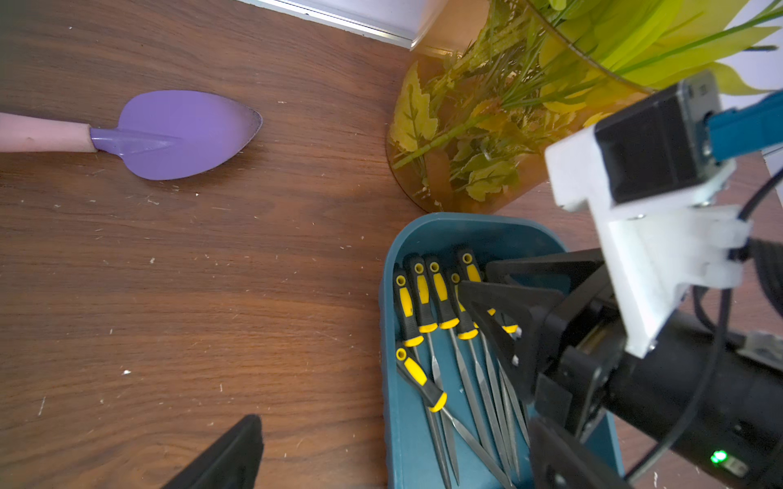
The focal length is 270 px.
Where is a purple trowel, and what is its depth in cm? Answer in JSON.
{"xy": [180, 131], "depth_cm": 22.1}
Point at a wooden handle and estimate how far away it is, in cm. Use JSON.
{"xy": [71, 139], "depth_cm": 19.1}
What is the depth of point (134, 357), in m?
0.183
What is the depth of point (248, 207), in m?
0.230
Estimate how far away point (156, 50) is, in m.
0.243
